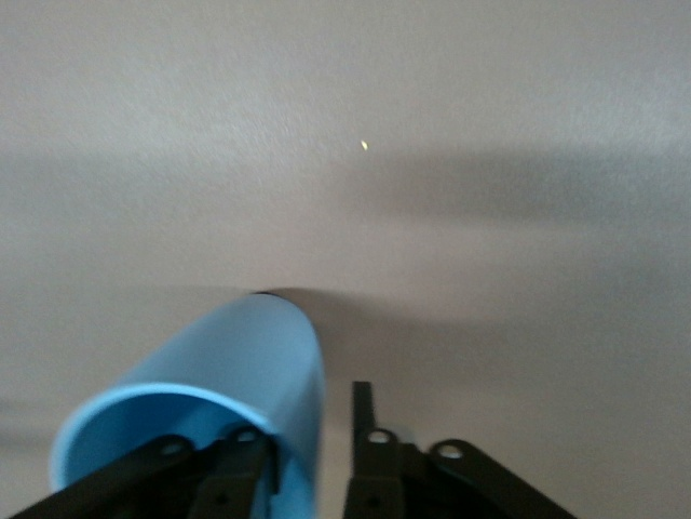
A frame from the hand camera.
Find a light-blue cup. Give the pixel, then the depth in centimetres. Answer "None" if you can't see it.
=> (239, 357), 13 centimeters
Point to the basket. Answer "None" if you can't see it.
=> None
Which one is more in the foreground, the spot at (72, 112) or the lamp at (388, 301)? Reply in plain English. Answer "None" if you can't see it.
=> None
